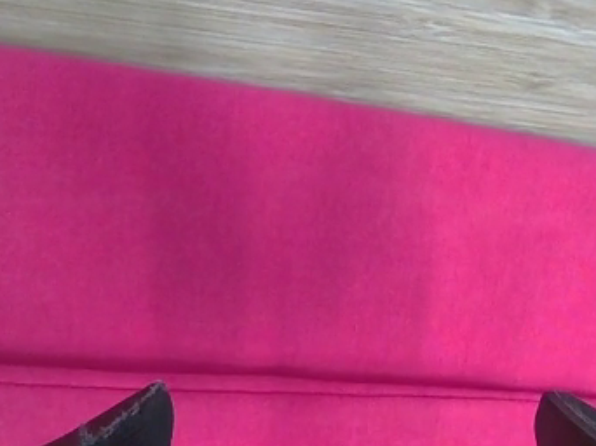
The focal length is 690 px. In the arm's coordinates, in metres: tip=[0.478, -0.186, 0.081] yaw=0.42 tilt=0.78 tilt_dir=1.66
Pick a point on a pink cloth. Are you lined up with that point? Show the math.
Pink cloth: at (356, 288)
Where the gripper would land if it went straight down: (297, 348)
Gap right in the image: about 0.018 m
Gap up in the image: about 0.017 m
Image right, in the arm's axes = (cos(yaw), sin(yaw)) = (cos(0.42), sin(0.42)) = (0.913, 0.408)
Image up, in the arm's axes = (-sin(yaw), cos(yaw)) = (-0.408, 0.913)
Move = gap right * image right + gap up * image up = 0.018 * (0.913, 0.408) + 0.017 * (-0.408, 0.913) = (0.009, 0.023) m
Goal = tip + move = (0.478, -0.186) + (0.009, 0.023) = (0.487, -0.163) m
Length of the move = sqrt(0.009^2 + 0.023^2) = 0.025 m
Lined up (within 0.02 m)? 0.025 >= 0.02, so no
